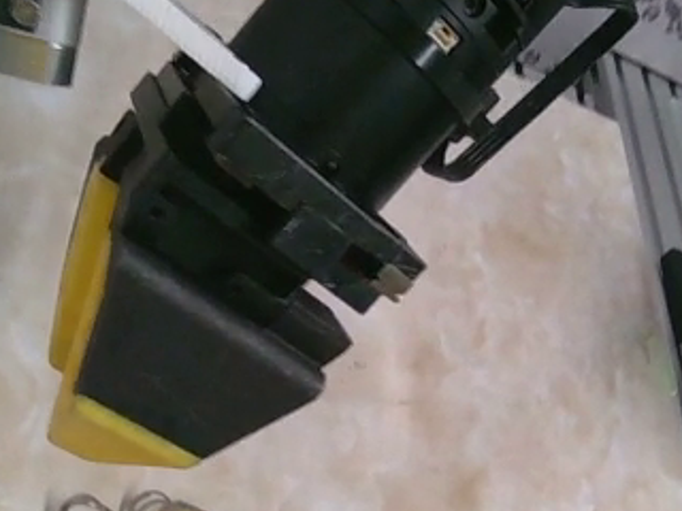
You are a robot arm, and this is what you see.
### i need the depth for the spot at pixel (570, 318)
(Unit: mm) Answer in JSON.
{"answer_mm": 486}

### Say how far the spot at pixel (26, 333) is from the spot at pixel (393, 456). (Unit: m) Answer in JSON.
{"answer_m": 0.166}

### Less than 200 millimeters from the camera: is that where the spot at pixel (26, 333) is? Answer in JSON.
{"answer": false}

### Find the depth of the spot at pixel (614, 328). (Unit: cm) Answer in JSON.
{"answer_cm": 49.9}

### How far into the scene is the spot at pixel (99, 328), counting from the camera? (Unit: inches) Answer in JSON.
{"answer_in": 7.1}

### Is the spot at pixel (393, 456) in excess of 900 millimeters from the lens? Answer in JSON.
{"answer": false}

